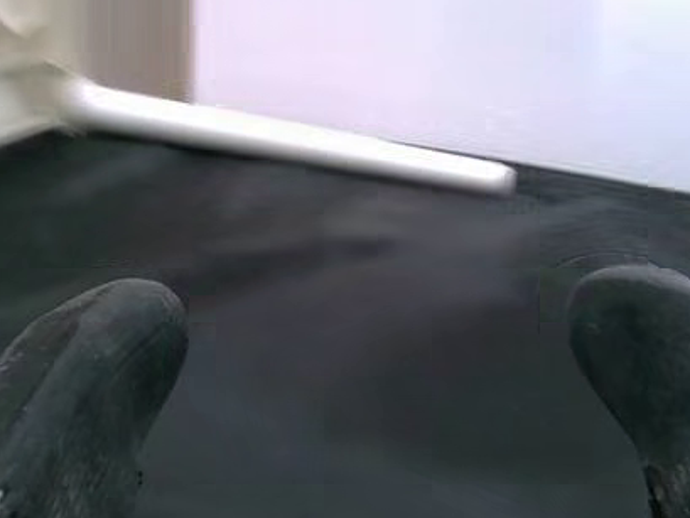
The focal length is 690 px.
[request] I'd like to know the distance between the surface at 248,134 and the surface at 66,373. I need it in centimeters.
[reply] Going straight from the surface at 248,134 to the surface at 66,373 covers 44.2 cm.
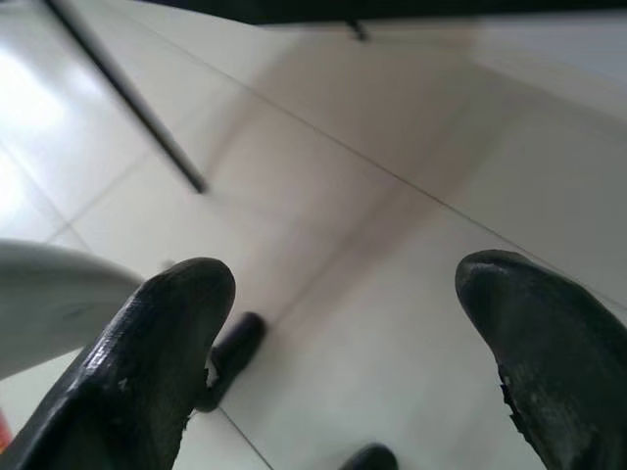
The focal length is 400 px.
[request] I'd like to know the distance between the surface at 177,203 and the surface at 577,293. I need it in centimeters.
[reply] Going straight from the surface at 177,203 to the surface at 577,293 covers 89.0 cm.
